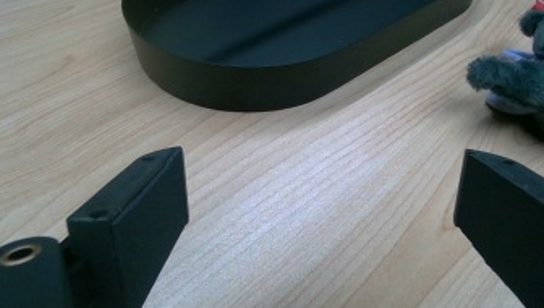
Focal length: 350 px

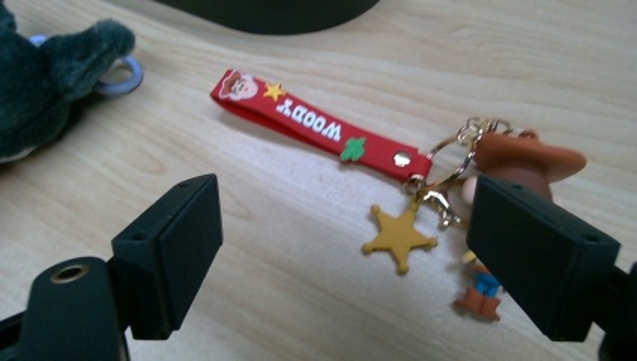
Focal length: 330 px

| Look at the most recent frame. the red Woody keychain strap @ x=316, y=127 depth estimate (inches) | 6.0 |
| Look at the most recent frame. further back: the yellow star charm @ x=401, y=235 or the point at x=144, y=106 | point at x=144, y=106 |
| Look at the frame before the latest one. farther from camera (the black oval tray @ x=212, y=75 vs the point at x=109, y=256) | black oval tray @ x=212, y=75 |
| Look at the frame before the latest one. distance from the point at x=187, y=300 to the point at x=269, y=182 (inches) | 2.4 |
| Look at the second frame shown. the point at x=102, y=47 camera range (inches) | 5.8 |
